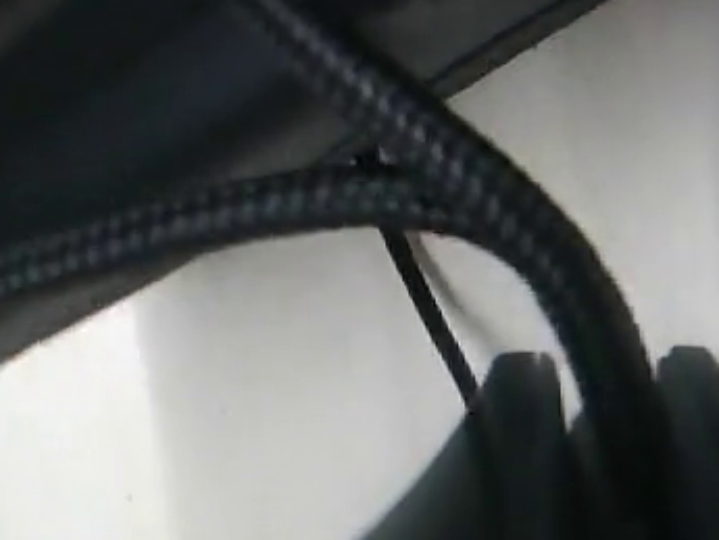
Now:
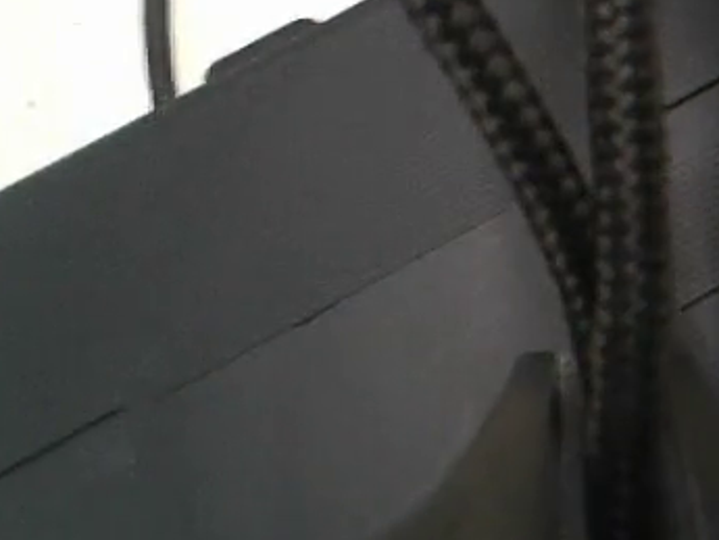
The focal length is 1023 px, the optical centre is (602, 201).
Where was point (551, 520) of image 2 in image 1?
on the gripper
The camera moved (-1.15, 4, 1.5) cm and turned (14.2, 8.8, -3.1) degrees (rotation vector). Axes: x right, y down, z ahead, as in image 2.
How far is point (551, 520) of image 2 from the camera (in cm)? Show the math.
In image 1: it moves with the camera, so can't triangulate
Depth: about 7.9 cm
